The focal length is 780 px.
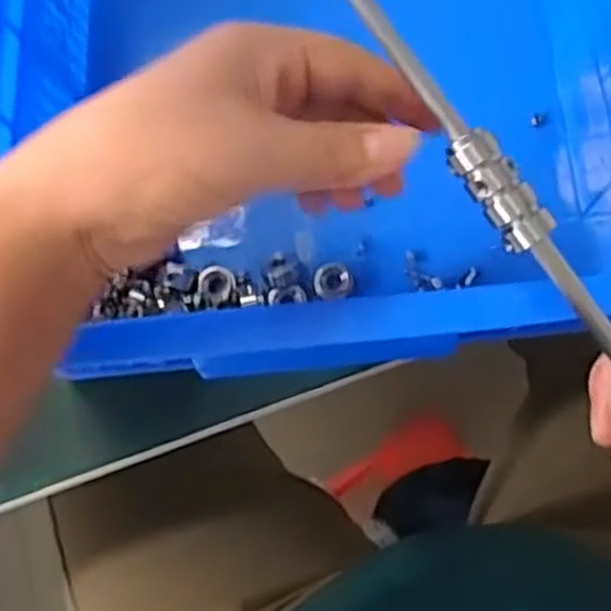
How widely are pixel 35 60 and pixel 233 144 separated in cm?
19.8

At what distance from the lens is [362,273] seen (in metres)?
0.408

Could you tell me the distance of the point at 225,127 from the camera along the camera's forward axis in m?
0.237

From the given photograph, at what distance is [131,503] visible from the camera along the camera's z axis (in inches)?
25.72

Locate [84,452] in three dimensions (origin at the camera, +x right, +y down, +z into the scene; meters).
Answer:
(-0.108, 0.069, 0.432)

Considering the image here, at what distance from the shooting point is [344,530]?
0.627 metres

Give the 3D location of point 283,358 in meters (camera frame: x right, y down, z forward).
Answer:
(-0.008, 0.020, 0.346)

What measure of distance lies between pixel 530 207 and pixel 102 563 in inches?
18.15

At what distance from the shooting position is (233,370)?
0.349m

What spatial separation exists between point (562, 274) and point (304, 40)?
122mm

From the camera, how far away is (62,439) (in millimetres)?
430

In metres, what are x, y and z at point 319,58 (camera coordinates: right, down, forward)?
(0.005, -0.086, 0.261)

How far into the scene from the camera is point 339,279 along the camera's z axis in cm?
40.5

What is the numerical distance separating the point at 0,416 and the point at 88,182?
0.302ft

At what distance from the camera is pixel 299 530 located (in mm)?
634

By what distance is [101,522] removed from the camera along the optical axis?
63.7cm
